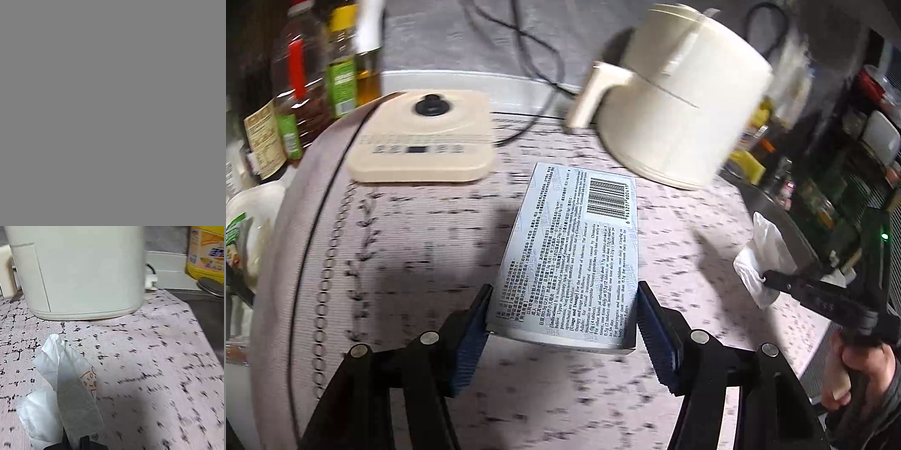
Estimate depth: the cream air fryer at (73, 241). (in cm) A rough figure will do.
Roughly 21 centimeters.
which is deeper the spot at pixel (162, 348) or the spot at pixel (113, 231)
The spot at pixel (162, 348).
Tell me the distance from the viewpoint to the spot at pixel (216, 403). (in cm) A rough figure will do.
Roughly 19 centimeters.
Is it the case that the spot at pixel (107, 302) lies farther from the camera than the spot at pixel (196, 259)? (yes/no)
No.
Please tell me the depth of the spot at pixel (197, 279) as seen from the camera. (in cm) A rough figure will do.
Roughly 46 centimeters.
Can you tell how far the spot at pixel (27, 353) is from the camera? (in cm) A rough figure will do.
Roughly 24 centimeters.
